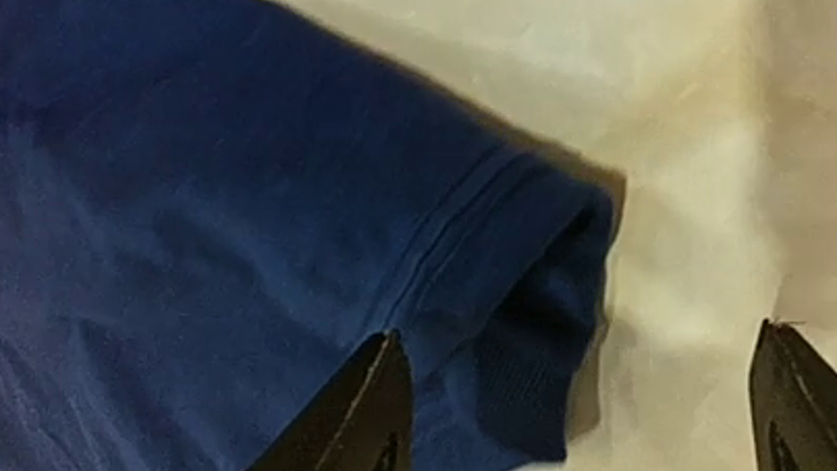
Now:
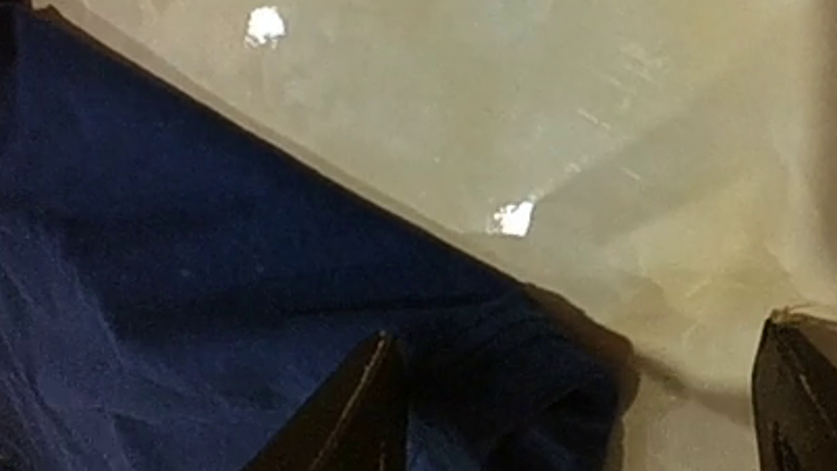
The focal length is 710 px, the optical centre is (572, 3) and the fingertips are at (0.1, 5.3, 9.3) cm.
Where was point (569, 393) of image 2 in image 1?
[567, 224]
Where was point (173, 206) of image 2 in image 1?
[161, 75]
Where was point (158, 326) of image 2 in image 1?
[138, 205]
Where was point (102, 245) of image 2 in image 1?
[82, 129]
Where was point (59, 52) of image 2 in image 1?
out of view
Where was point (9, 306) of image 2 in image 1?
out of view
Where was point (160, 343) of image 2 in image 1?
[139, 223]
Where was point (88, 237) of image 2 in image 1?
[66, 124]
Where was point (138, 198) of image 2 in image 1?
[123, 77]
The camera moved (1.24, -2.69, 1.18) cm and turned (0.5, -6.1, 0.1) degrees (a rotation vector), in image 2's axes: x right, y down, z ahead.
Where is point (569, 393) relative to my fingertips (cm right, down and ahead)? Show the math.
Same point in image 1: (567, 224)
Lens distortion: too large to triangulate
Depth by eye: about 10.4 cm
Right of the camera: about 0.0 cm
Down from the camera: about 6.4 cm
Offset = (right, down, depth) - fingertips = (0.0, 6.4, 10.4) - (0.1, 5.3, 9.3) = (-0.1, 1.1, 1.1) cm
Is that point where the fingertips would close? maybe
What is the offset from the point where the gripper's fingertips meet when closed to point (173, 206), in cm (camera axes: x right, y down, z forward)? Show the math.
Same point in image 1: (161, 75)
Lens distortion: too large to triangulate
Depth by eye: about 13.5 cm
Right of the camera: about -8.8 cm
Down from the camera: about 4.5 cm
Offset = (right, down, depth) - fingertips = (-8.8, 4.5, 13.5) - (0.1, 5.3, 9.3) = (-8.9, -0.8, 4.2) cm
Is that point where the fingertips would close? no
